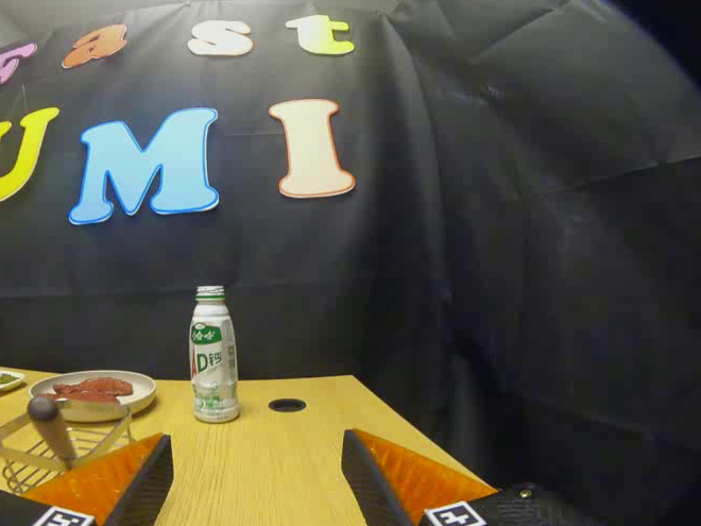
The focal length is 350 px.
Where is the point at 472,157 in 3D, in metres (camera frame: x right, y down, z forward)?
(0.256, -0.243, 0.650)

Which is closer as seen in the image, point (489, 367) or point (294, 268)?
point (489, 367)

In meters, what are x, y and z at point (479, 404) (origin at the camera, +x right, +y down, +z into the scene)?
(0.261, 0.289, 0.580)

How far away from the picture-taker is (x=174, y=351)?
1.912 feet

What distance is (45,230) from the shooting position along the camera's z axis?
0.53 meters

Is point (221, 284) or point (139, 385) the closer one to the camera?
point (139, 385)

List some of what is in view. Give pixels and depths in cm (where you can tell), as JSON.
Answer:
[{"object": "wire basket", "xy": [62, 457]}, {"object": "white drink bottle", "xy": [214, 356], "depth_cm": 37.0}]

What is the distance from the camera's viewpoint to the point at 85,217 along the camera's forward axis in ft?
1.87

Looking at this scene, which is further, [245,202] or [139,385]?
[245,202]

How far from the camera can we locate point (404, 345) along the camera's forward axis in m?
0.69

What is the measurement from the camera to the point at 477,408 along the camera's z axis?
22.92 inches

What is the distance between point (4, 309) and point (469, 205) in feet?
3.33

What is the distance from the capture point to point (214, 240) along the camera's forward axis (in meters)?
0.64

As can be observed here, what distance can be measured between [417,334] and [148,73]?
0.97 meters

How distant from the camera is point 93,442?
0.761ft

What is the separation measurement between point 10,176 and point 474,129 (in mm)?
1063

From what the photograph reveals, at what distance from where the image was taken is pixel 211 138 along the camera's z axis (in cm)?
67.9

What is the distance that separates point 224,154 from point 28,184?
1.598ft
